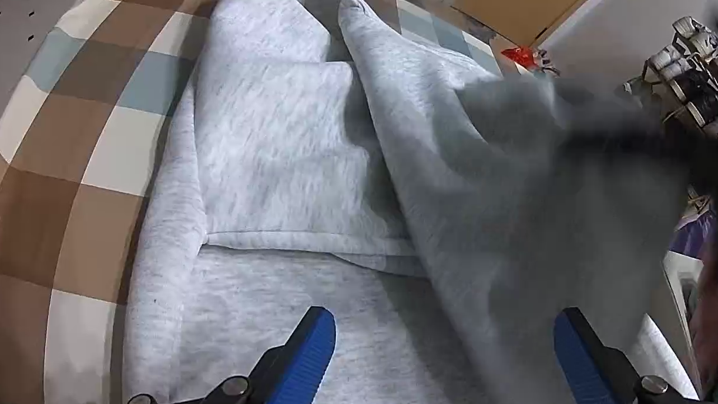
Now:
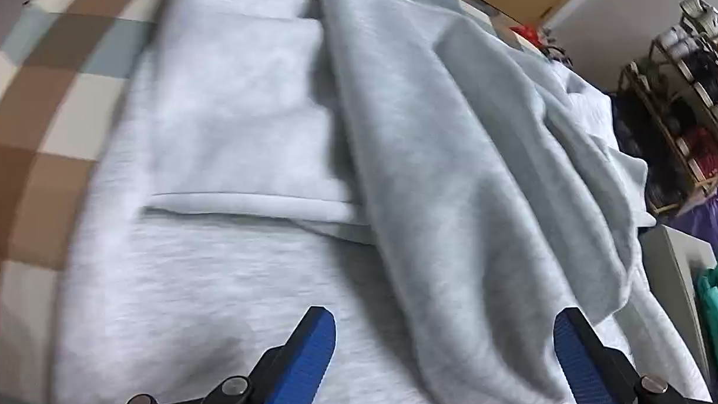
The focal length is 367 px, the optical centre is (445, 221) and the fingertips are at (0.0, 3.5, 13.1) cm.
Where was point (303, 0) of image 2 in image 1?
[327, 42]
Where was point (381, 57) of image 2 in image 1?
[413, 104]
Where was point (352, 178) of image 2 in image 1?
[397, 216]
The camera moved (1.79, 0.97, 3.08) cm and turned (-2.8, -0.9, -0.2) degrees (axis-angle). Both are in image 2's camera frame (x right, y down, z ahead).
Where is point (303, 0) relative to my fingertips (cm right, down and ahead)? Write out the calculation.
In image 1: (327, 42)
Lens distortion: too large to triangulate
Estimated depth ≈ 22.2 cm
Right of the camera ≈ -10.6 cm
Down from the camera ≈ -16.5 cm
From the fingertips = (right, down, depth) − fingertips = (-10.6, -16.5, 22.2) − (0.0, 3.5, 13.1) = (-10.6, -20.0, 9.1) cm
Would closing now pinch that exact spot? no
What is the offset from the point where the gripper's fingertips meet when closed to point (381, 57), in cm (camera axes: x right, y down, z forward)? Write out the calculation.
In image 1: (413, 104)
Lens distortion: too large to triangulate
Estimated depth ≈ 21.3 cm
Right of the camera ≈ -4.1 cm
Down from the camera ≈ -10.4 cm
From the fingertips = (right, down, depth) − fingertips = (-4.1, -10.4, 21.3) − (0.0, 3.5, 13.1) = (-4.1, -13.9, 8.2) cm
Would closing now pinch that exact spot? no
